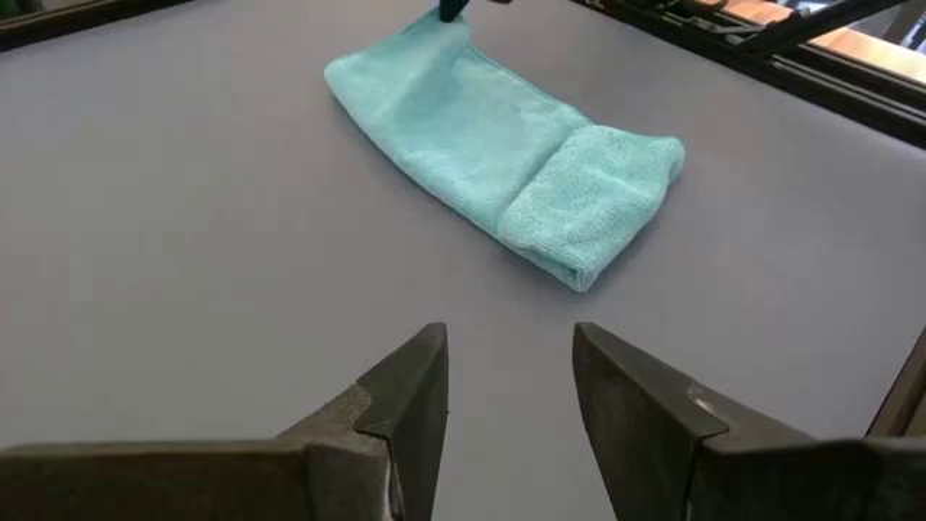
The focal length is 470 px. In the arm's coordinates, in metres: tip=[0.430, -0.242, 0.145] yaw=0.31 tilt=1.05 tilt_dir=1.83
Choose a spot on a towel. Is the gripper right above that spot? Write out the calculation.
Towel: at (492, 138)
Going straight down, the gripper lands at: (461, 504)
Gap right in the picture ≈ 0.023 m
Gap up in the picture ≈ 0.272 m
Picture right, in the arm's axes = (cos(yaw), sin(yaw)) = (cos(0.31), sin(0.31)) = (0.952, 0.305)
Picture up, in the arm's axes = (-sin(yaw), cos(yaw)) = (-0.305, 0.952)
Move = gap right * picture right + gap up * picture up = 0.023 * (0.952, 0.305) + 0.272 * (-0.305, 0.952) = (-0.061, 0.266) m
New position = tip + move = (0.430, -0.242) + (-0.061, 0.266) = (0.369, 0.024) m
Distance to move = sqrt((-0.061)^2 + 0.266^2) = 0.273 m
Lined up (within 0.02 m)? 0.273 >= 0.02, so no
